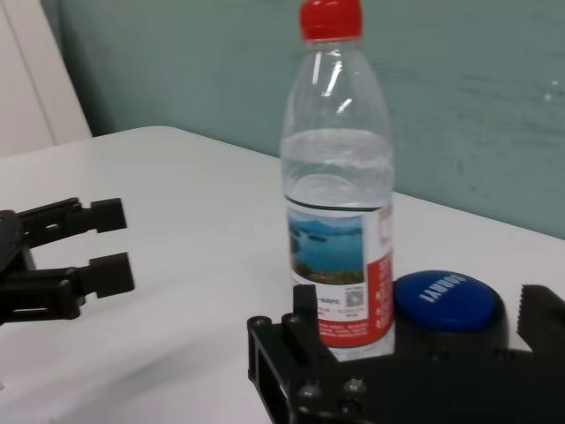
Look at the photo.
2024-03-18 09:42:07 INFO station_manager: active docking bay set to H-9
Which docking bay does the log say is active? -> The log says the active docking bay is H-9.
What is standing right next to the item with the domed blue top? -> A plastic water bottle
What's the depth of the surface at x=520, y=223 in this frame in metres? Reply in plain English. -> Somewhere near 0.544 m.
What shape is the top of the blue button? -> It is a rounded dome.
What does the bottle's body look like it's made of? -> It seems to be made of clear plastic.
